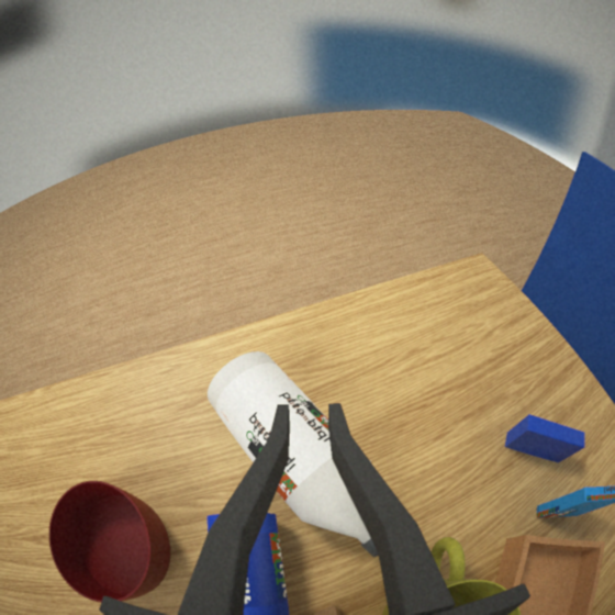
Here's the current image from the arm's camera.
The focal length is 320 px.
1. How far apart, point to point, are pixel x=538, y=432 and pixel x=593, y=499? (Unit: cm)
8 centimetres
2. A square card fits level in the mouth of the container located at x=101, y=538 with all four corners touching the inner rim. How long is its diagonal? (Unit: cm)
10 centimetres
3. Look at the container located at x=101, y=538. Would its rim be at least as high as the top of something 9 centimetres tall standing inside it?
No
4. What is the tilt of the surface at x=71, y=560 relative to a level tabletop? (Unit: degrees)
87 degrees
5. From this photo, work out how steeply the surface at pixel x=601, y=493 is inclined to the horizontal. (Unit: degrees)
0 degrees
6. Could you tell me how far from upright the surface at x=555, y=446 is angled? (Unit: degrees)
0 degrees
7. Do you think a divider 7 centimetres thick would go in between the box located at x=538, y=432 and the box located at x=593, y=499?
No
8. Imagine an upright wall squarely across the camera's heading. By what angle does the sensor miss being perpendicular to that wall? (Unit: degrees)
42 degrees
